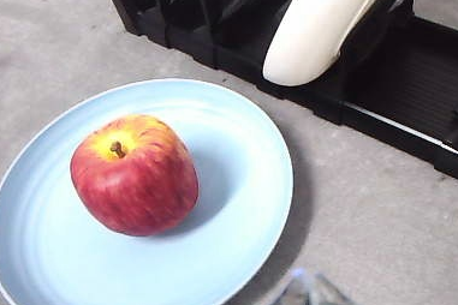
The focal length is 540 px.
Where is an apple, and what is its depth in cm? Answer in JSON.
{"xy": [132, 169], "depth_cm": 30.8}
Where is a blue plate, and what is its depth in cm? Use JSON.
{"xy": [87, 282], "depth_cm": 34.2}
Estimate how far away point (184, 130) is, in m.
0.403
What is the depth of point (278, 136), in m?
0.371
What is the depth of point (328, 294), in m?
0.119
